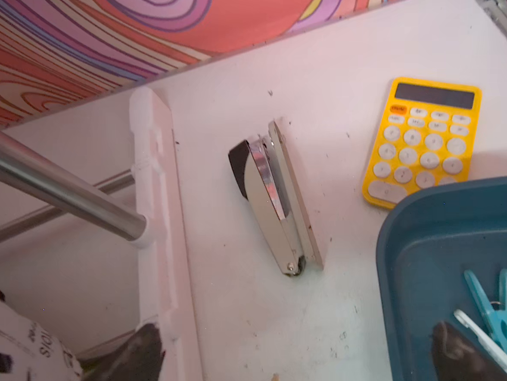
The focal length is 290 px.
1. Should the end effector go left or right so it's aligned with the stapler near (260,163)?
Left.
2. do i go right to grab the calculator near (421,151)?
Yes.
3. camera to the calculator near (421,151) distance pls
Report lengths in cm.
28.1 cm.
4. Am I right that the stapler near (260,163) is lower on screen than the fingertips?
No.
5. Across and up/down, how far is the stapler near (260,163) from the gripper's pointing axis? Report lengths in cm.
Left: 3.7 cm, down: 3.6 cm.
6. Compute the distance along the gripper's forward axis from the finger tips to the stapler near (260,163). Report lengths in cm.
21.0 cm.
